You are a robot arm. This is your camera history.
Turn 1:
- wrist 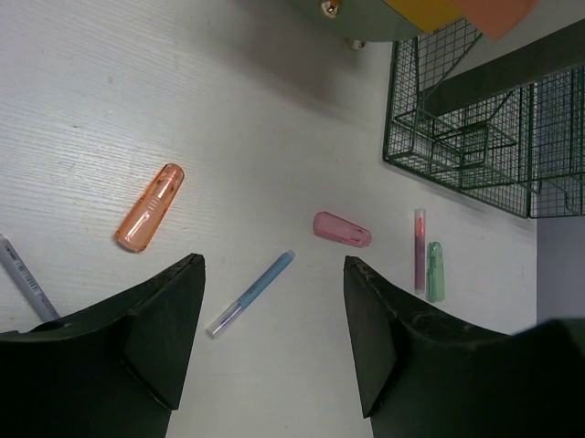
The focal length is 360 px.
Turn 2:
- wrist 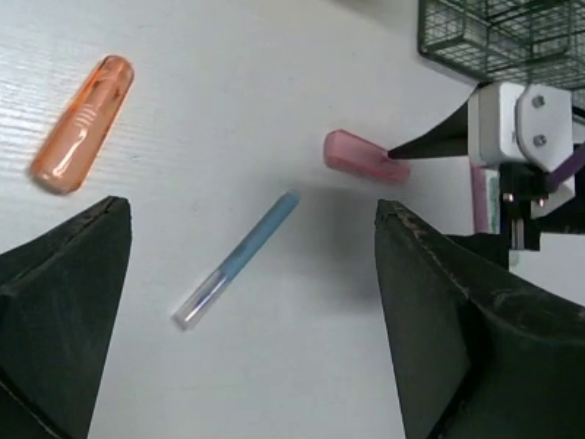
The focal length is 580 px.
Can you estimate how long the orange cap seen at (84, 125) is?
About 87mm
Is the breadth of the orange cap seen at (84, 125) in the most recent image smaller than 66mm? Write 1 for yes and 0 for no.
1
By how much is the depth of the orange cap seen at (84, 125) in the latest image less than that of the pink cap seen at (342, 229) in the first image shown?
108mm
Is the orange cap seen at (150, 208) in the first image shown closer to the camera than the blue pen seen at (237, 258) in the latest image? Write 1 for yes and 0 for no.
1
